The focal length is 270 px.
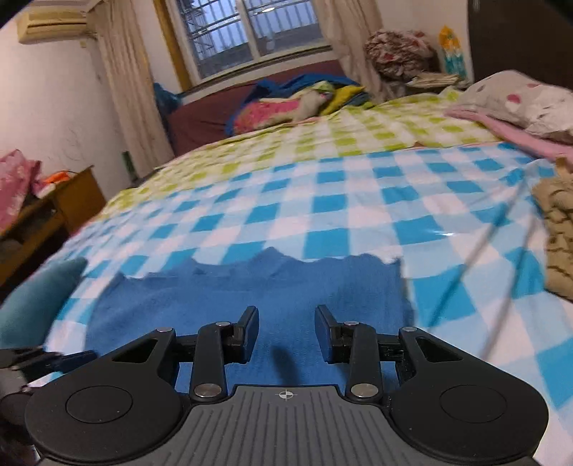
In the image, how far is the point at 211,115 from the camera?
2.017 metres

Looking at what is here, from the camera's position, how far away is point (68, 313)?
1.109 feet

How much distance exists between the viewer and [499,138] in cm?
49.1

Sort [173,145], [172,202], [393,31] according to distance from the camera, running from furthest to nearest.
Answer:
[173,145], [393,31], [172,202]

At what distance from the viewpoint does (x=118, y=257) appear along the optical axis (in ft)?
1.516

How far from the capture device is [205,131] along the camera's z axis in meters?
2.105

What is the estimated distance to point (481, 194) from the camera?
31.7cm

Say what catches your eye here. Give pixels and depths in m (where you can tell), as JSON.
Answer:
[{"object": "beige patterned cloth", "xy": [559, 229]}, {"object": "garment", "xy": [251, 298], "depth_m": 0.216}, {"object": "pillow", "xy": [519, 104]}, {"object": "wooden cabinet", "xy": [54, 208]}]

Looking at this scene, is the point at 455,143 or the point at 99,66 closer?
the point at 455,143

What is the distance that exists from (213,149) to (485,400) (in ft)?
4.377

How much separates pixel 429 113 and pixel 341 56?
1.336 metres

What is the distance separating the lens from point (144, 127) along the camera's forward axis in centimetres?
198.5

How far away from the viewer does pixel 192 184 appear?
2.367ft

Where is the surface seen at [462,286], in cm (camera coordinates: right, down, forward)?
(15.7, 3.5, 19.9)

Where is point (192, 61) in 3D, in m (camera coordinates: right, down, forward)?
(-0.922, -1.804, 2.005)

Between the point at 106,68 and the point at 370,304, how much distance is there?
2906mm

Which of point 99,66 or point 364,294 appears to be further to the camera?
point 99,66

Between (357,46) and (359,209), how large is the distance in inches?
76.64
